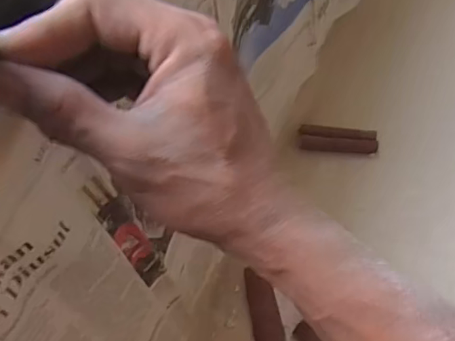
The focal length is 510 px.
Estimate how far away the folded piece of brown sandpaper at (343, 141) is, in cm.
66.5
